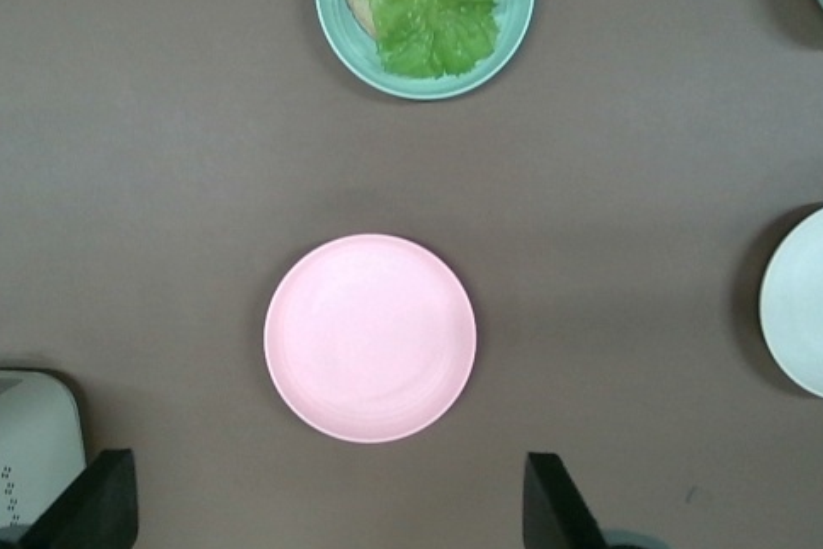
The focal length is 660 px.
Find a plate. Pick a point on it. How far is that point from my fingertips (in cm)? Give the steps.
Where the fingertips would meet: at (329, 492), depth ≈ 16.4 cm
Plate: at (371, 320), depth ≈ 64.0 cm
Ahead = object depth - fingertip depth = 64.0 - 16.4 = 47.6 cm
Right of the fingertips ≈ 1.1 cm
Down from the fingertips ≈ 1.2 cm
Straight-line distance = √(ahead² + right² + down²) = √(47.6² + 1.1² + 1.2²) = 47.6 cm
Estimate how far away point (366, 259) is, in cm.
63.4
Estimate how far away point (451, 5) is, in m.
0.597
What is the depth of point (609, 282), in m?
0.646
